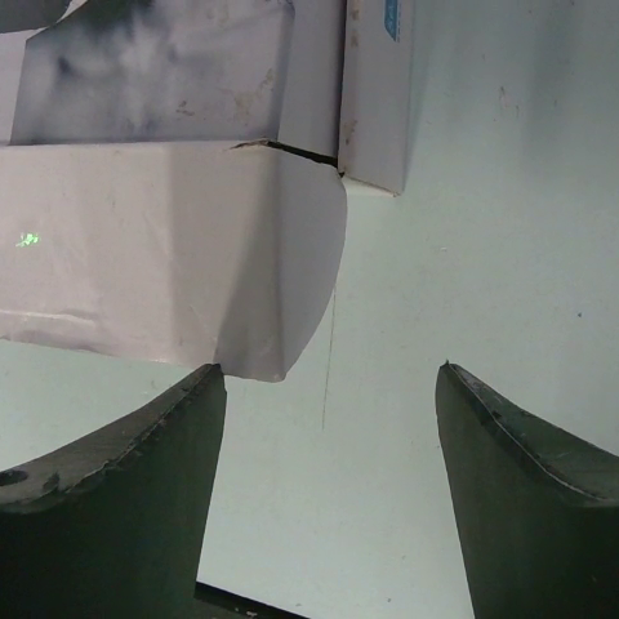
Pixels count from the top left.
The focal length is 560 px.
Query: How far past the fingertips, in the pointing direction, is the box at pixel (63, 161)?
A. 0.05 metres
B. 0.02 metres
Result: A
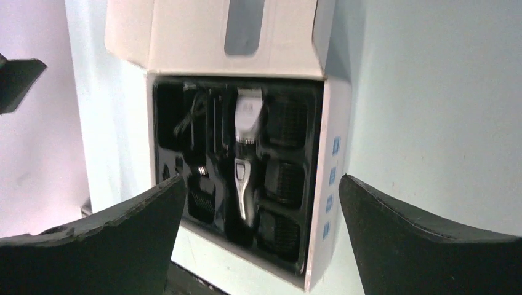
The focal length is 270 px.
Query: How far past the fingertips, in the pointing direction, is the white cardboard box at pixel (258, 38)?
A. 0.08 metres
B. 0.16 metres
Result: B
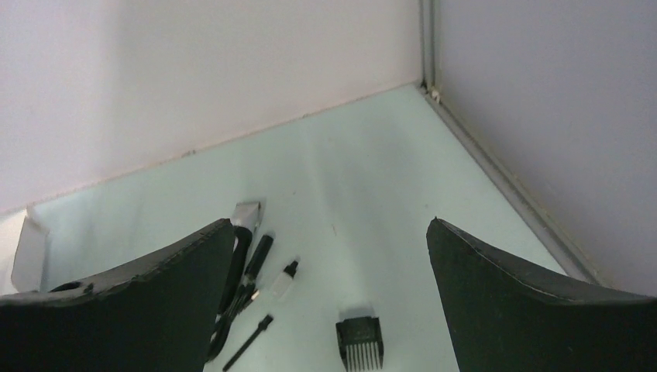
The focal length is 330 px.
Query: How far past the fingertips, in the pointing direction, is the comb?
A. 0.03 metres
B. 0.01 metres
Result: A
